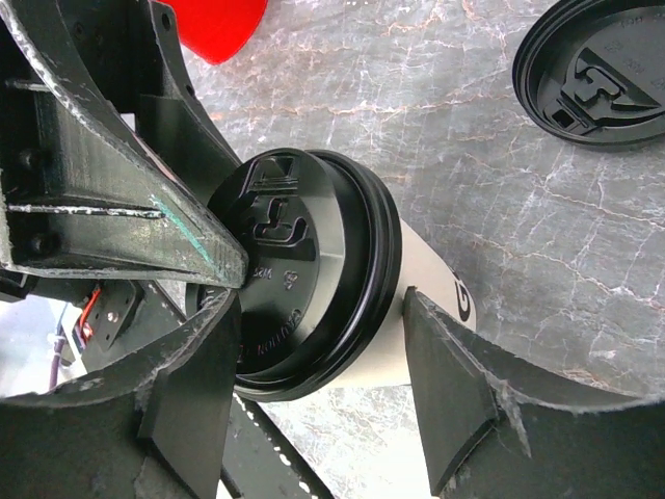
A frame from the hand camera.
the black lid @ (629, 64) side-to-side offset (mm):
right by 140
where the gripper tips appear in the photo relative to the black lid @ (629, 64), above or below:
below
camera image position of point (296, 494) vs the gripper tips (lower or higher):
lower
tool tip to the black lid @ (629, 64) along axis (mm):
114
